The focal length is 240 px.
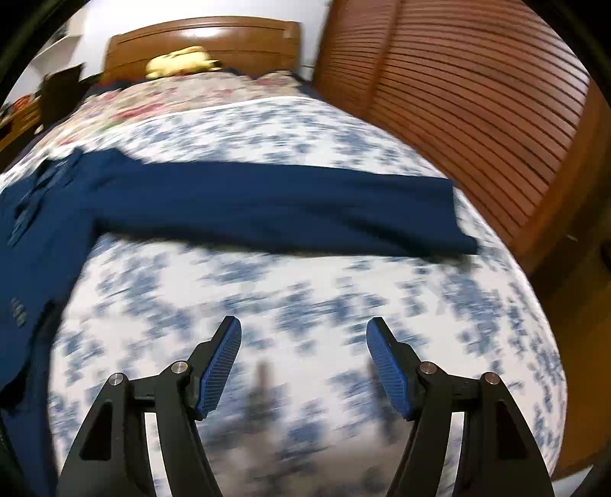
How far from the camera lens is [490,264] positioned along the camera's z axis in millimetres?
208

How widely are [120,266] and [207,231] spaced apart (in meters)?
0.10

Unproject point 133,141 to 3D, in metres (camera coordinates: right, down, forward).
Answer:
(-0.346, -0.243, 0.340)

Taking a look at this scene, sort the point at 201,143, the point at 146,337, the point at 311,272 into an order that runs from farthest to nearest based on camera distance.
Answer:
the point at 201,143 > the point at 311,272 > the point at 146,337

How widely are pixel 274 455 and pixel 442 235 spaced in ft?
0.73

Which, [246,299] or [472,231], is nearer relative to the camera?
[246,299]

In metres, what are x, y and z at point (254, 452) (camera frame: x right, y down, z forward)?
(-0.030, 0.115, 0.105)

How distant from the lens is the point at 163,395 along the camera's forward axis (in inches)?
2.18

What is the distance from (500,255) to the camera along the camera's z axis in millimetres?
221

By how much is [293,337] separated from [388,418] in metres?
0.09

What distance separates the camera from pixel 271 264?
0.662 feet

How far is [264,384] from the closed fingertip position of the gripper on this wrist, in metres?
0.05

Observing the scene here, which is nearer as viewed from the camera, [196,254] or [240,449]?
[240,449]

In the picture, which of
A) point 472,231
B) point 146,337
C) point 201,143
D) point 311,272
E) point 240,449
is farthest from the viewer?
point 201,143

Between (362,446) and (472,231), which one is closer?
(362,446)

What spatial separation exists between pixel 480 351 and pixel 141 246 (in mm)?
324

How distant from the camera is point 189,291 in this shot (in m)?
0.18

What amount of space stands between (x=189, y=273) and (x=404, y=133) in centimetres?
64.5

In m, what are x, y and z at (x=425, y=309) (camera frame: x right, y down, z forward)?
(0.098, 0.039, 0.170)

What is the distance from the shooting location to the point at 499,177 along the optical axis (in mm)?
323

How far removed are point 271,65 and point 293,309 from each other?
1555 millimetres

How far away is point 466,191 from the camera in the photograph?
409 mm

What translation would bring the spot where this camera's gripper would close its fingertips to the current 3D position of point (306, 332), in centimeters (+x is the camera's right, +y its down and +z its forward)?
(0.0, 1.5, 3.6)

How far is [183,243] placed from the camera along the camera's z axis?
20.8cm

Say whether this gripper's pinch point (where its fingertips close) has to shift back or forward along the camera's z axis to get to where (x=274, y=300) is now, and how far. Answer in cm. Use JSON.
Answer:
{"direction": "forward", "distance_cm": 5.2}

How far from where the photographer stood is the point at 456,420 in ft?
0.36

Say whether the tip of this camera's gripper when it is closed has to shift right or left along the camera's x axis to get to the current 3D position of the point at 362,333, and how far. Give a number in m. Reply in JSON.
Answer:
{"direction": "right", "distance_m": 0.041}
